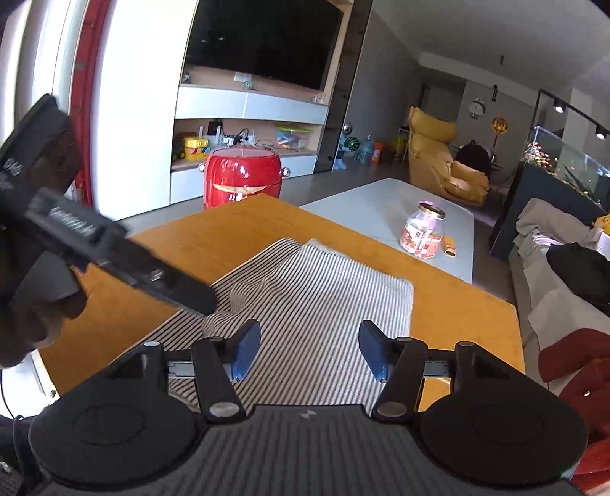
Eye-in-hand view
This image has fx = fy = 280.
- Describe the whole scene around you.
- You are facing a wooden tabletop with a striped cloth on it, and a black robotic arm or gripper reaches in from the left. Beyond it is a living room with a pale low table holding a jar, a red drum-shaped object and a large television on the wall. A yellow armchair stands towards the back, and a sofa with dark and red fabric on it is on the right.
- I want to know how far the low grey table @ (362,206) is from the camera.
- 107.6 cm
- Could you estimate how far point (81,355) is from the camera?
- 19.5 cm
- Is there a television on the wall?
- Yes, there is a television on the wall.
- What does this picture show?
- It shows a living room seen past black gripper jaws, with a striped cloth lying on a wooden tabletop in front of you.
